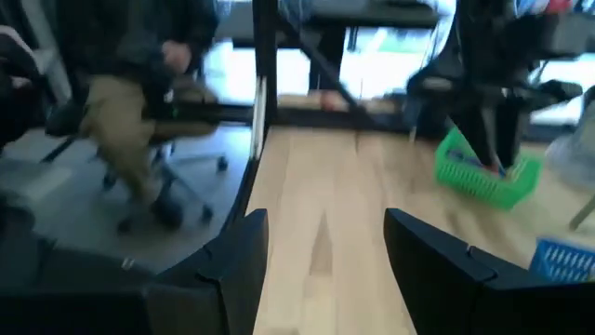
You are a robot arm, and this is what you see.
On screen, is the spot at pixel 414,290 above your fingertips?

no

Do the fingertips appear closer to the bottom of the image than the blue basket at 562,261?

no

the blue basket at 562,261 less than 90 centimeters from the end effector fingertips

yes

